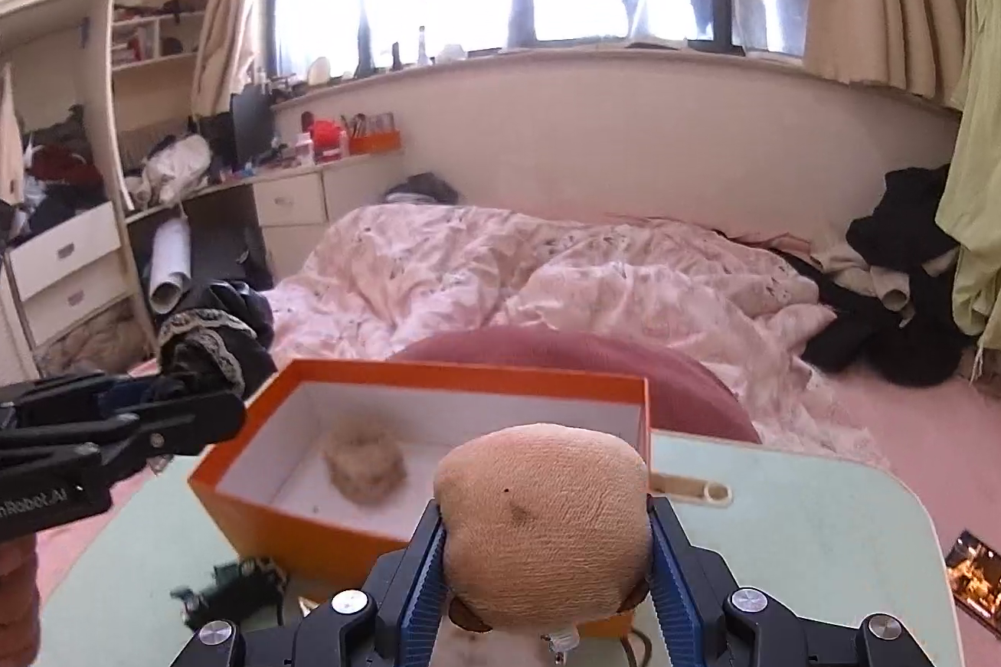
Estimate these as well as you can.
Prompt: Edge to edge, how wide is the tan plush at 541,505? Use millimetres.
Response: 44

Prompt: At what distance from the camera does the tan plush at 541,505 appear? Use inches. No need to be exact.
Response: 4

